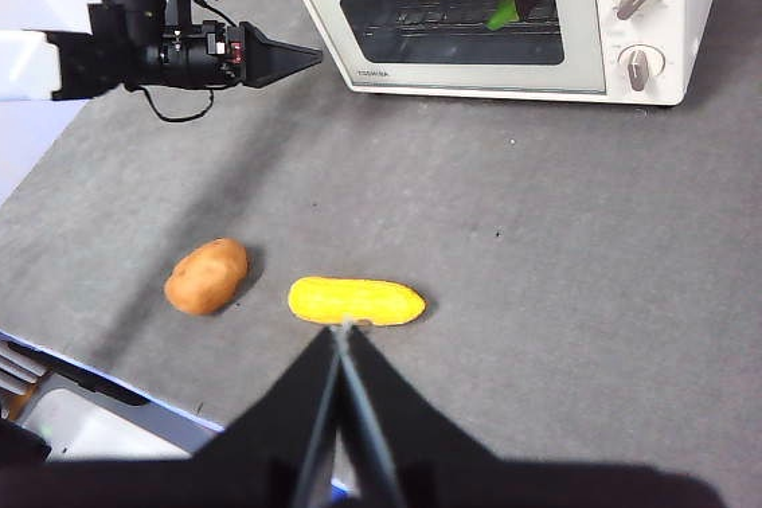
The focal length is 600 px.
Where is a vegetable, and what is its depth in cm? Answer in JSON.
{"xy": [202, 285], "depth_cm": 61.7}
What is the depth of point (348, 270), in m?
0.61
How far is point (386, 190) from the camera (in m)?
0.66
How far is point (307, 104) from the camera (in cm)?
79.8
